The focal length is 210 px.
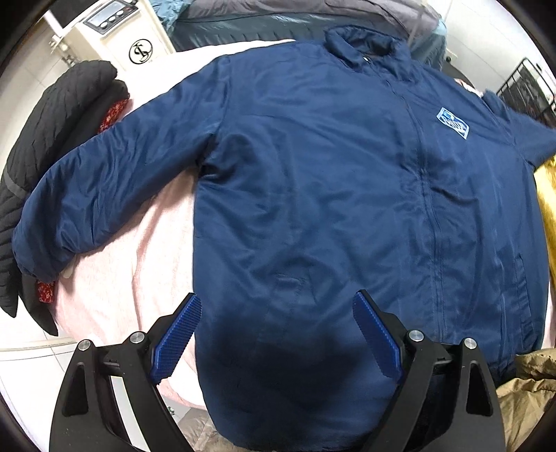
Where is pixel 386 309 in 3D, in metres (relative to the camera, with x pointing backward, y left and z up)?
(-0.182, -0.107, -0.074)

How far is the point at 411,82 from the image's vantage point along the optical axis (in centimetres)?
24.0

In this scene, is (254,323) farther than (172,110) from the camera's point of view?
No

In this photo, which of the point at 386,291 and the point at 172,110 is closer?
the point at 386,291

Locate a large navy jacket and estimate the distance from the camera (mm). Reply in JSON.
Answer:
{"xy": [312, 181], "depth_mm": 209}

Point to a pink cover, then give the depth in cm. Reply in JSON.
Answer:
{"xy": [132, 274], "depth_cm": 22.9}

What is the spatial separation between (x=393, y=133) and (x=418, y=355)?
0.25 m

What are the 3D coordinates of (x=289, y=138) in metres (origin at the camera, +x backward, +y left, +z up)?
(-0.211, -0.012, 0.102)

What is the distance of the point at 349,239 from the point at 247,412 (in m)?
0.21

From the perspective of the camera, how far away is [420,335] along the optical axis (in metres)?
0.07

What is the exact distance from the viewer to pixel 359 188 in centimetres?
21.1

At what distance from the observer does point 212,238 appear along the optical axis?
0.21 meters

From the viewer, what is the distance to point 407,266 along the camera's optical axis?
7.53 inches

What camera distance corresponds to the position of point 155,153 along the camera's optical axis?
222mm

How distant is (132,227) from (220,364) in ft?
0.69

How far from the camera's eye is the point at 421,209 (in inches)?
7.98

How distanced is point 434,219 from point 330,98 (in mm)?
193

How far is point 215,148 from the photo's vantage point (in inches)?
8.20

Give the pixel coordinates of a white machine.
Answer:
(115, 31)
